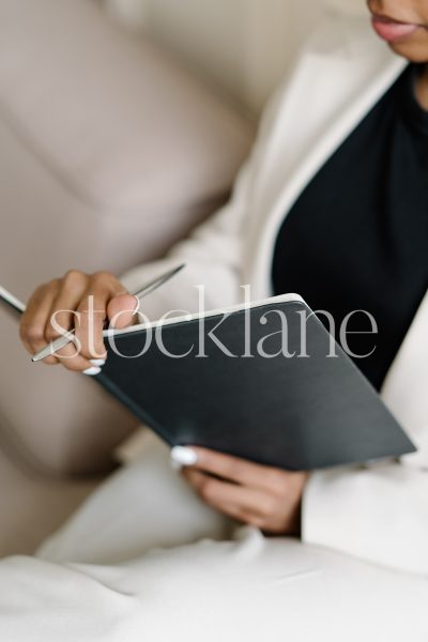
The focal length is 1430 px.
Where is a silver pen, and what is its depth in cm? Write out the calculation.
Position in the image: (138, 295)
Edge pixels: (31, 360), (183, 265)
Size in pixels = √((183 − 31)² + (360 − 265)²) = 179 px
Physical size ≈ 11.9 cm
Distance from the camera = focal length × physical size ÷ size in pixels = 1430 × 11.9 ÷ 179 = 95.1 cm
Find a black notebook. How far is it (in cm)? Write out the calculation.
Position in the image: (254, 386)
Edge pixels: (108, 350), (412, 444)
Size in pixels = √((412 − 108)² + (444 − 350)²) = 318 px
Physical size ≈ 22.3 cm
Distance from the camera = focal length × physical size ÷ size in pixels = 1430 × 22.3 ÷ 318 = 100.3 cm
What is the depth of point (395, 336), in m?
1.116
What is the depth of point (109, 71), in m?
1.340
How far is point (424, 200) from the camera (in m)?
1.112
